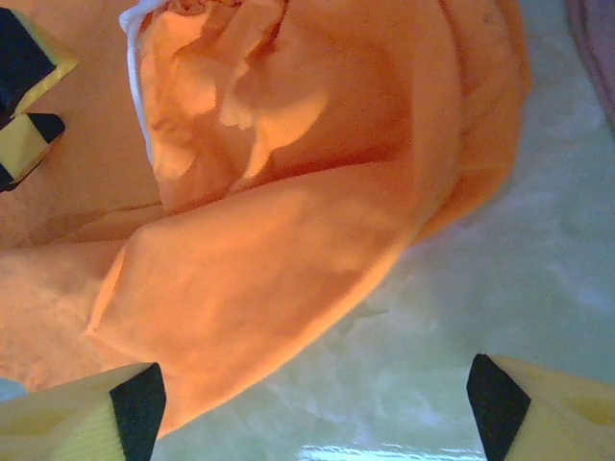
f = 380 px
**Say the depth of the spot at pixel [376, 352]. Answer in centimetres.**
18.9 centimetres

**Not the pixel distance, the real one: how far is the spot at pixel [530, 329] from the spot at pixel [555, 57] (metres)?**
0.117 metres

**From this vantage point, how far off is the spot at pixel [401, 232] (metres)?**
0.137 metres

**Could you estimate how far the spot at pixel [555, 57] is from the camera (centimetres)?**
15.8 centimetres

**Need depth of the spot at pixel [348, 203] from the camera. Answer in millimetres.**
147 millimetres

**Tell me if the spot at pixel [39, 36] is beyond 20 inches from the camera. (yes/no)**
no

